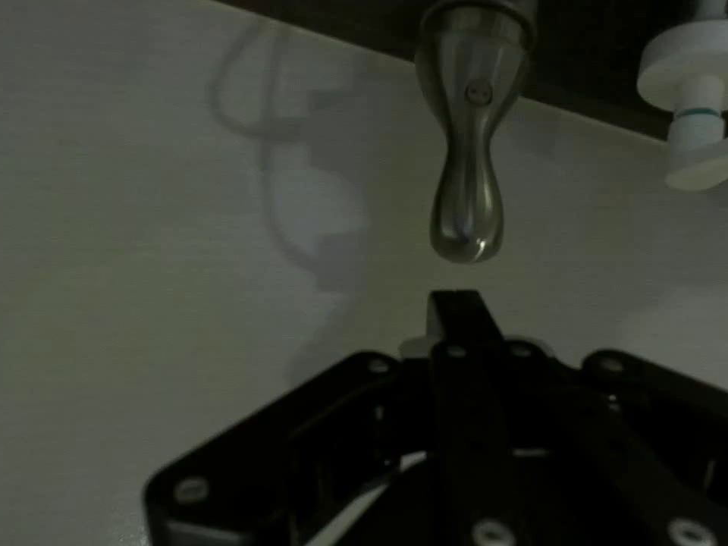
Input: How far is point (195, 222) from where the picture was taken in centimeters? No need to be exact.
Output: 35 cm
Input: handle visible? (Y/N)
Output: Y
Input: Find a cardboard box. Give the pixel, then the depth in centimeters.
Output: Can't see any cardboard box
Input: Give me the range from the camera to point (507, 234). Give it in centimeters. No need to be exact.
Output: 37 cm
